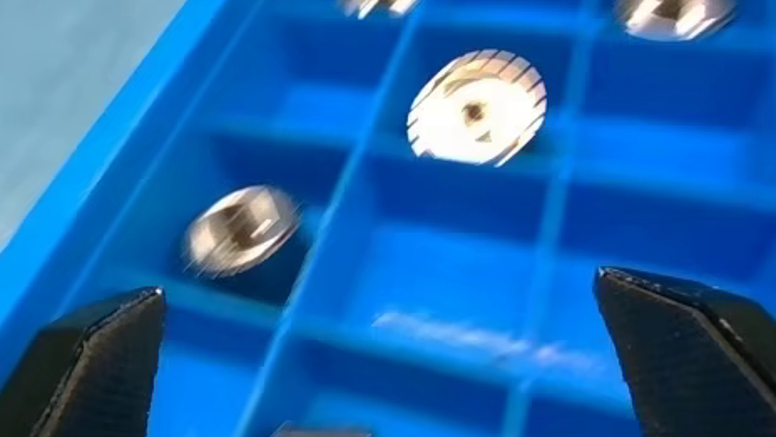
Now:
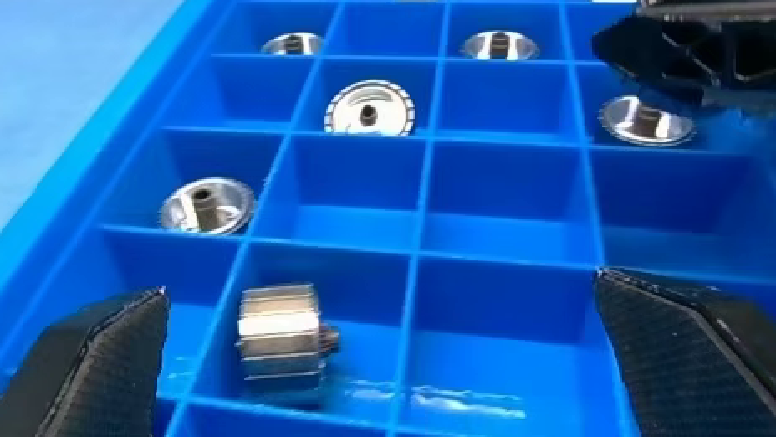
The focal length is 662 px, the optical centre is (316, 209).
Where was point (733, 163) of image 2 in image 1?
out of view
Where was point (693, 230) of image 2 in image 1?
out of view
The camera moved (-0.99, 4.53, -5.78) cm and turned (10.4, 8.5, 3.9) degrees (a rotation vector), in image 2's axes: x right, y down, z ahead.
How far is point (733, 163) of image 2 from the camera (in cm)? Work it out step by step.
Match in image 1: out of view, so can't triangulate
Estimated depth ≈ 20.1 cm
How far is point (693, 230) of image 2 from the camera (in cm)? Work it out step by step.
Match in image 1: out of view, so can't triangulate
Estimated depth ≈ 21.9 cm
